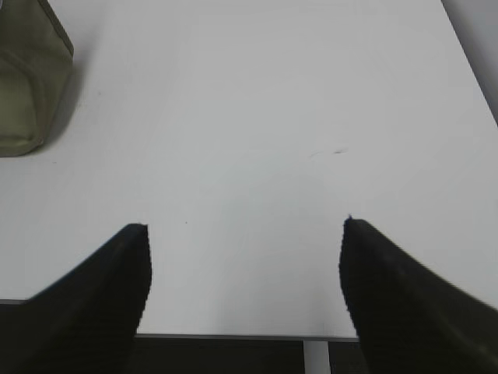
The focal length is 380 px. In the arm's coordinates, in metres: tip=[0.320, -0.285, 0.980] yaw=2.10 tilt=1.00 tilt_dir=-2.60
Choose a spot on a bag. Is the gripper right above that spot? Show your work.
Bag: at (31, 78)
Going straight down, the gripper lands at: (250, 353)
Gap right in the image ≈ -0.198 m
Gap up in the image ≈ 0.228 m
Image right, in the arm's axes = (cos(yaw), sin(yaw)) = (cos(2.10), sin(2.10)) = (-0.505, 0.863)
Image up, in the arm's axes = (-sin(yaw), cos(yaw)) = (-0.863, -0.505)
Move = gap right × image right + gap up × image up = -0.198 × (-0.505, 0.863) + 0.228 × (-0.863, -0.505) = (-0.097, -0.286) m
Target = tip + move = (0.320, -0.285) + (-0.097, -0.286) = (0.223, -0.571) m
Distance to move = √((-0.097)² + (-0.286)²) = 0.302 m
Lined up (within 0.02 m)? 0.302 ≥ 0.02, so no
